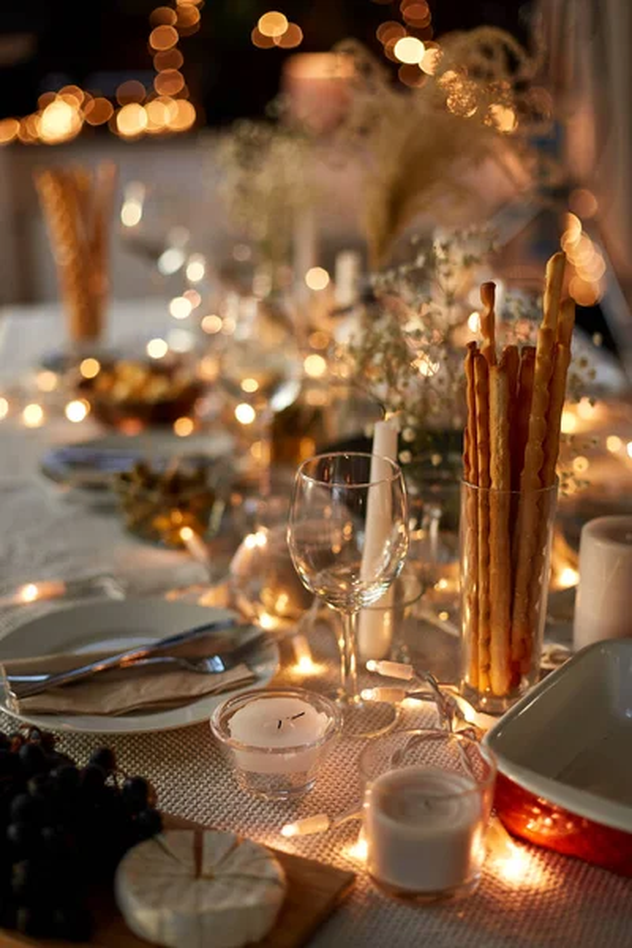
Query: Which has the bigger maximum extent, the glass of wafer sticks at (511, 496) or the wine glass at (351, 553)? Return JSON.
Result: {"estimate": "glass of wafer sticks"}
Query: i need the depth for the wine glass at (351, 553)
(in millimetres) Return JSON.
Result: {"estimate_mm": 1185}
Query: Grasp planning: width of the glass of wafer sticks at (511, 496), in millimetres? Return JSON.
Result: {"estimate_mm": 62}
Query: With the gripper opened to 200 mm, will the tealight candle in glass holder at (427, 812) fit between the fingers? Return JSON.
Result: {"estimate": true}
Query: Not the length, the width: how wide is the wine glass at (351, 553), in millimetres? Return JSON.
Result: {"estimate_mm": 78}
